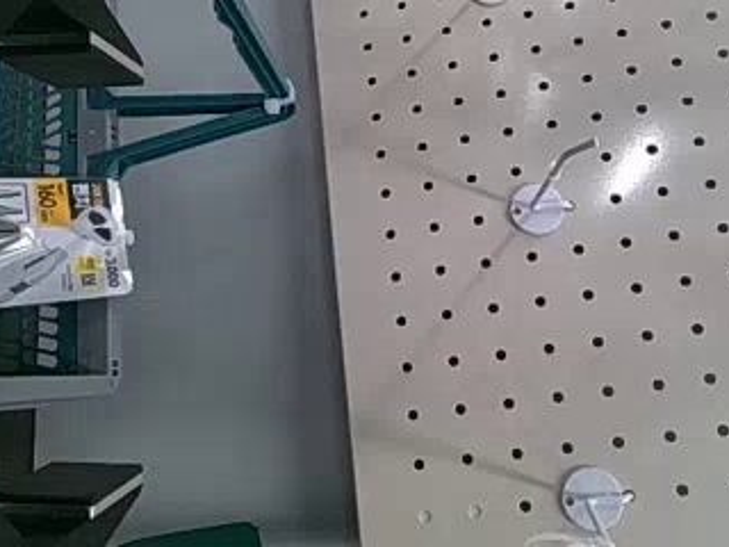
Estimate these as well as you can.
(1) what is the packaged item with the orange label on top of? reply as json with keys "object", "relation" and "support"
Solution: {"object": "packaged item with orange label", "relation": "in or on", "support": "green and grey basket"}
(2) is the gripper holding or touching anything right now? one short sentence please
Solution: no, the black gripper fingers are open with nothing held between them.
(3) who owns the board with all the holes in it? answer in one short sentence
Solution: i can't tell who owns it from the photo.
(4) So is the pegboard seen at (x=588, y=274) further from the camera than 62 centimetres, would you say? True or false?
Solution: False.
